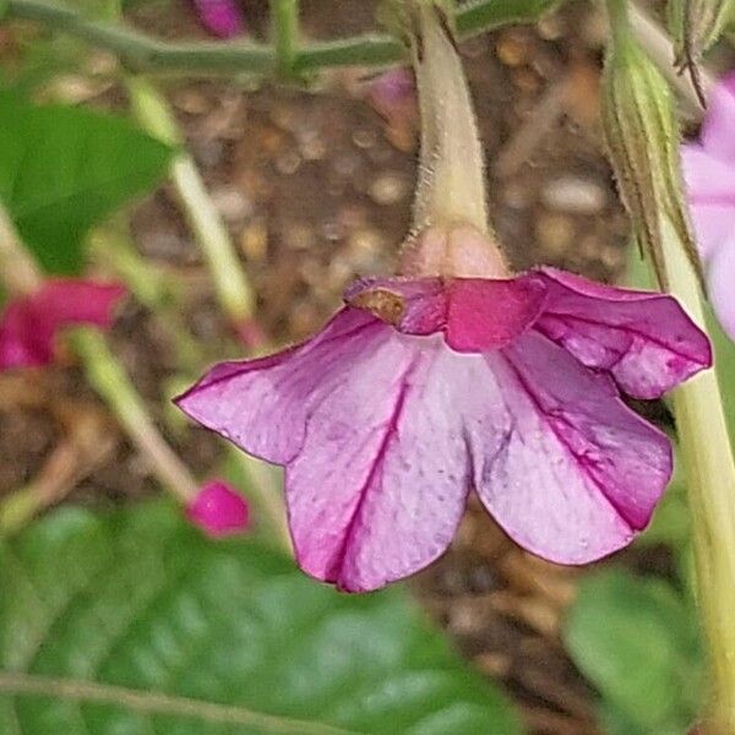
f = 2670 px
how wide would u say the flower petal near (380, 473) is
Roughly is fine. -> 13 millimetres
Tell me how far into the scene the pink flower near (462, 415) sits, measured from the camera. Roughly is fine. -> 208 millimetres
From the camera, how far is the small stone near (575, 195)? Roughly is fine. -> 386 millimetres
Report the depth value at the flower petal near (380, 473). Roughly is fine. -> 202 millimetres
